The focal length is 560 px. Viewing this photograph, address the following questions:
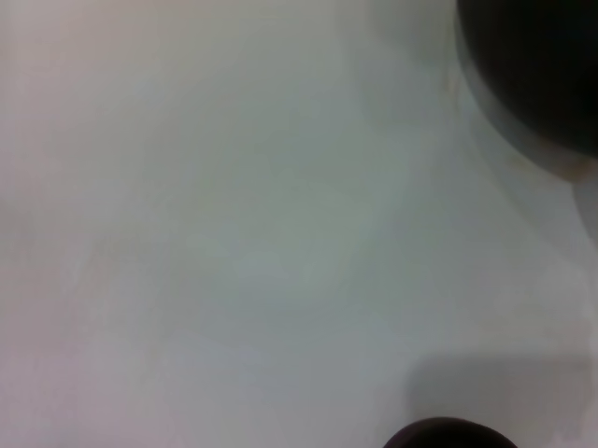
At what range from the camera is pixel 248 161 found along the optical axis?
0.203 metres

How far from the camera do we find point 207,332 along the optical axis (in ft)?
0.629

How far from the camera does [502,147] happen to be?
21.4cm

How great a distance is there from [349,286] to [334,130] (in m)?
0.057

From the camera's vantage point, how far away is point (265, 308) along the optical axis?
195 mm

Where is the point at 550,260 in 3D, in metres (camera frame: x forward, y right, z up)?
(0.207, 0.089, -0.013)

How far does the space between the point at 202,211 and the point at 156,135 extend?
0.032 meters

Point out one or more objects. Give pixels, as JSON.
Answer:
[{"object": "teapot", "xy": [546, 76]}, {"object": "teacup", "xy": [448, 437]}]

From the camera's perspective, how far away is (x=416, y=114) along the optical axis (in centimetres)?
21.2

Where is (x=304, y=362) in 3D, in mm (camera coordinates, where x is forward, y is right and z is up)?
(193, 0, -47)

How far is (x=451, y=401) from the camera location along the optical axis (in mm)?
195

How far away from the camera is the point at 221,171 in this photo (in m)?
0.202

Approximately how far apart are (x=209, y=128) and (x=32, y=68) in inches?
2.58

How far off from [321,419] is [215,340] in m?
0.044

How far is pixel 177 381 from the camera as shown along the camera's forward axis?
7.40 inches
